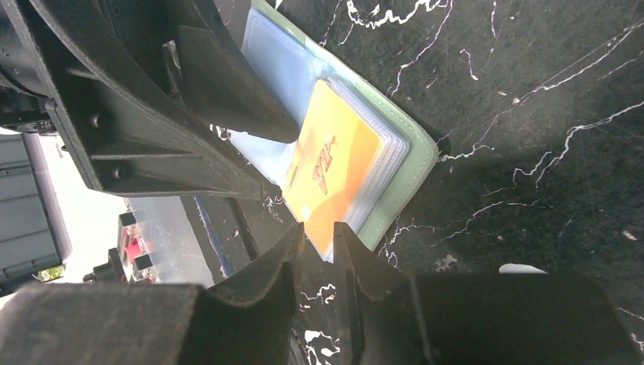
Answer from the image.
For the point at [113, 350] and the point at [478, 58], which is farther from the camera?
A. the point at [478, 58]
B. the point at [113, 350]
A
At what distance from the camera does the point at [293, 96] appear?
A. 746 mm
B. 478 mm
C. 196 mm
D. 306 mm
C
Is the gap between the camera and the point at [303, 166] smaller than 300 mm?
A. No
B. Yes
B
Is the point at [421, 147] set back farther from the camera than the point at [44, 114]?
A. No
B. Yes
A
